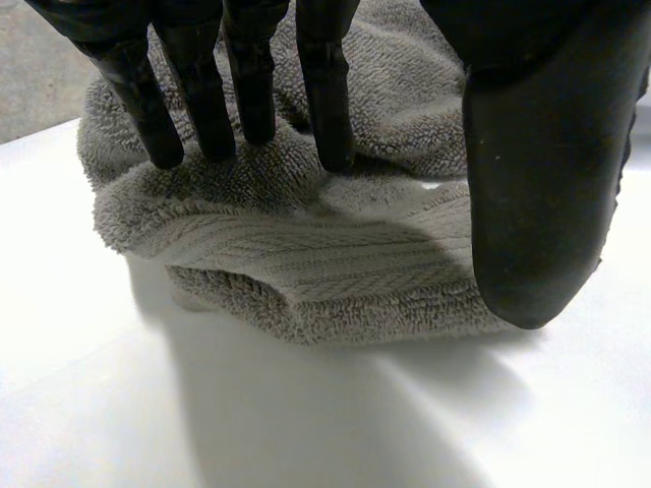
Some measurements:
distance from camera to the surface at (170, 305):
29.4 cm
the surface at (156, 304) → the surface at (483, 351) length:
23.3 cm
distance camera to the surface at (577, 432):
22.5 cm
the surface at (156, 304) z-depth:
29.5 cm
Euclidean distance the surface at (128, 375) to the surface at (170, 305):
5.7 cm
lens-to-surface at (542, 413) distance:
23.3 cm
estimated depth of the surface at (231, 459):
22.0 cm
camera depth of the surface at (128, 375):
25.5 cm
